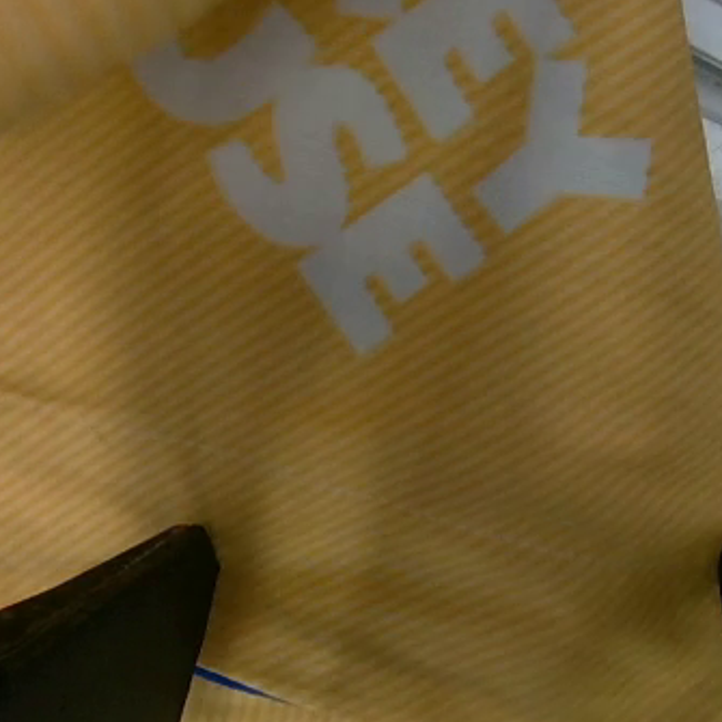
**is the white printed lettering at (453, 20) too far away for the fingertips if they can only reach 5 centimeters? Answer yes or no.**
yes

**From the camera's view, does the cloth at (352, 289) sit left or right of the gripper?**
left

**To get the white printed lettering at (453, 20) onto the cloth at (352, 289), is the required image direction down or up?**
down

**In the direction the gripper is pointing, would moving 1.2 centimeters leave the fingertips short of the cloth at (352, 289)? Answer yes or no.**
yes

